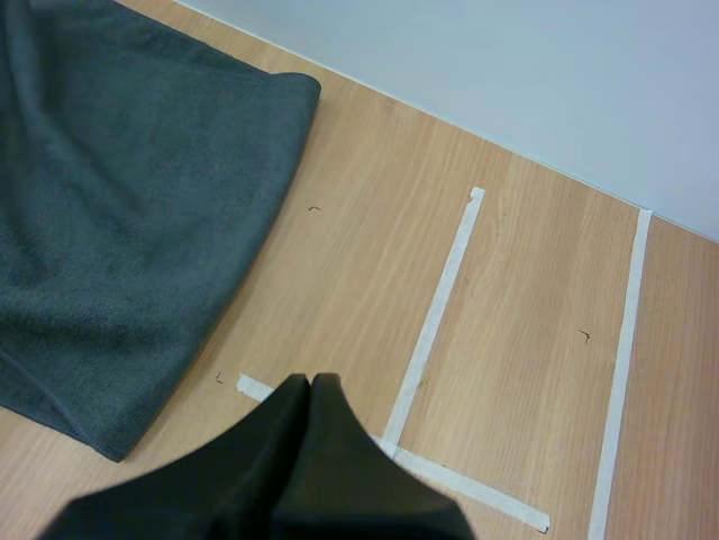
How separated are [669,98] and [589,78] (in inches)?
2.32

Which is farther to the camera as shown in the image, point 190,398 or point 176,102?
point 176,102

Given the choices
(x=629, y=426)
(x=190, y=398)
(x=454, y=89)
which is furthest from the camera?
(x=454, y=89)

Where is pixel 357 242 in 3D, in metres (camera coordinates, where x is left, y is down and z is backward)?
(0.004, -0.026, -0.369)

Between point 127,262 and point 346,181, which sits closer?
point 127,262

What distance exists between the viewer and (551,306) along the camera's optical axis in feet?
1.232

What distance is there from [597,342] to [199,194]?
356mm

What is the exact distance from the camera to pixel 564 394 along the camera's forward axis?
34.9cm

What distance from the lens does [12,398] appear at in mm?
287

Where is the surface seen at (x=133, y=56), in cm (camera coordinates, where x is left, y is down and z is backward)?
(21.0, -19.8, -39.6)

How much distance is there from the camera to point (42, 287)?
31.1 centimetres

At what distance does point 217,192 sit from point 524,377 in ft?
0.954

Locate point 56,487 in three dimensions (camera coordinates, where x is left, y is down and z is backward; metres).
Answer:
(0.195, 0.137, -0.276)

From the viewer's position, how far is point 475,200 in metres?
0.402

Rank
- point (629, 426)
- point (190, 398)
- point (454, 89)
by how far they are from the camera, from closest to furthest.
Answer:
point (190, 398) < point (629, 426) < point (454, 89)

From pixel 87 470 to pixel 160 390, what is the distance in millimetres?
65

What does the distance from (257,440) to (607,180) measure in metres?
0.440

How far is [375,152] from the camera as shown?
1.325ft

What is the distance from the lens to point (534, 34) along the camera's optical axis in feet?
1.054

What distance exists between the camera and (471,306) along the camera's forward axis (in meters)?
0.364

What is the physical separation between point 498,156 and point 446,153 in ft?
0.172

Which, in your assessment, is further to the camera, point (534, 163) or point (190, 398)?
point (534, 163)

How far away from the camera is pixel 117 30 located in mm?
404
